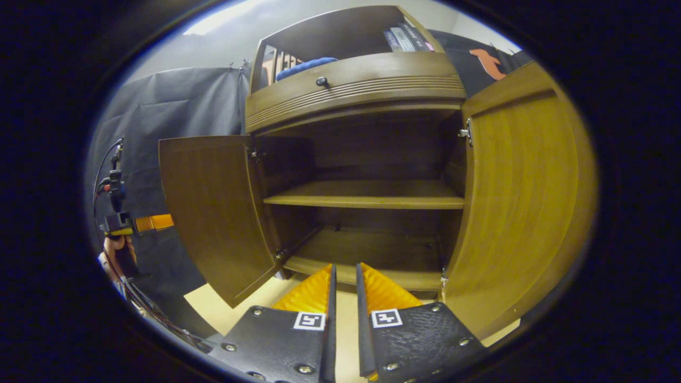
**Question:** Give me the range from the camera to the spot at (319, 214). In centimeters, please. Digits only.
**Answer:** 76.1

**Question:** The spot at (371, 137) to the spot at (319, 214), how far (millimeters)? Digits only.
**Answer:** 437

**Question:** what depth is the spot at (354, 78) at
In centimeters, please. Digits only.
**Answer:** 26.3

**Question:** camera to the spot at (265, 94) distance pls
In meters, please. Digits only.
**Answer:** 0.347

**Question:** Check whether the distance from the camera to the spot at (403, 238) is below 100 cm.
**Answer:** yes

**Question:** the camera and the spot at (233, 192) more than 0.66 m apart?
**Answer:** no

